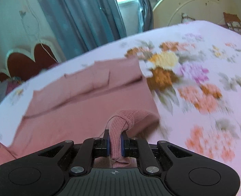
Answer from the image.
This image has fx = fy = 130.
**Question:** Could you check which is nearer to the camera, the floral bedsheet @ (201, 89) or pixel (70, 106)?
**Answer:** the floral bedsheet @ (201, 89)

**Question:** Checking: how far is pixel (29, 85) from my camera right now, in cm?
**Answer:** roughly 70.7 cm

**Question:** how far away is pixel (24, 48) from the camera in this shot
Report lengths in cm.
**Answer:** roughly 138.2 cm

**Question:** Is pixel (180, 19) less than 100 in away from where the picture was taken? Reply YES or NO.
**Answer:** YES

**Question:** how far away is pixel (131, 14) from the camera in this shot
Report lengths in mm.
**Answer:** roughly 1310 mm

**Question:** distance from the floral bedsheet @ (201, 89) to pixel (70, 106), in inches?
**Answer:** roughly 15.2 in

